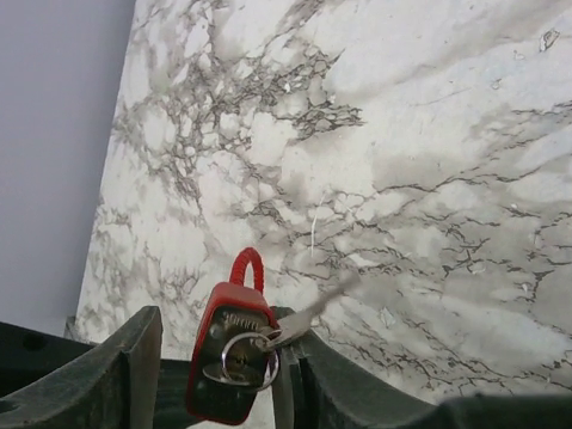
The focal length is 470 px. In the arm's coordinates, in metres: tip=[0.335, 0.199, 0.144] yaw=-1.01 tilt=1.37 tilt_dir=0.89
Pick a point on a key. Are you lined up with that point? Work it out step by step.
Key: pixel (296, 324)
Going straight down, the gripper lands at: (456, 338)
Gap right in the picture ≈ 0.035 m (as if seen from straight overhead; perspective puts the point's pixel left of the landing spot)
Gap up in the picture ≈ -0.008 m (as if seen from straight overhead; perspective puts the point's pixel above the landing spot)
Picture right, in the arm's axes = (cos(yaw), sin(yaw)) = (cos(-1.01), sin(-1.01)) = (0.532, -0.847)
Picture up, in the arm's axes = (-sin(yaw), cos(yaw)) = (0.847, 0.532)
Move = gap right * picture right + gap up * picture up = 0.035 * (0.532, -0.847) + (-0.008) * (0.847, 0.532) = (0.012, -0.034) m
Target = tip + move = (0.335, 0.199) + (0.012, -0.034) = (0.347, 0.165) m
Length of the move = sqrt(0.012^2 + (-0.034)^2) = 0.036 m
Lined up (within 0.02 m)? 0.036 >= 0.02, so no
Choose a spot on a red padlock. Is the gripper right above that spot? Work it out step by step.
Red padlock: pixel (232, 351)
Going straight down, the gripper lands at: (456, 338)
Gap right in the picture ≈ 0.012 m (as if seen from straight overhead; perspective puts the point's pixel left of the landing spot)
Gap up in the picture ≈ -0.013 m
Picture right, in the arm's axes = (cos(yaw), sin(yaw)) = (cos(-1.01), sin(-1.01)) = (0.532, -0.847)
Picture up, in the arm's axes = (-sin(yaw), cos(yaw)) = (0.847, 0.532)
Move = gap right * picture right + gap up * picture up = 0.012 * (0.532, -0.847) + (-0.013) * (0.847, 0.532) = (-0.005, -0.017) m
Target = tip + move = (0.335, 0.199) + (-0.005, -0.017) = (0.330, 0.182) m
Length of the move = sqrt((-0.005)^2 + (-0.017)^2) = 0.018 m
Lined up (within 0.02 m)? 0.018 < 0.02, so yes
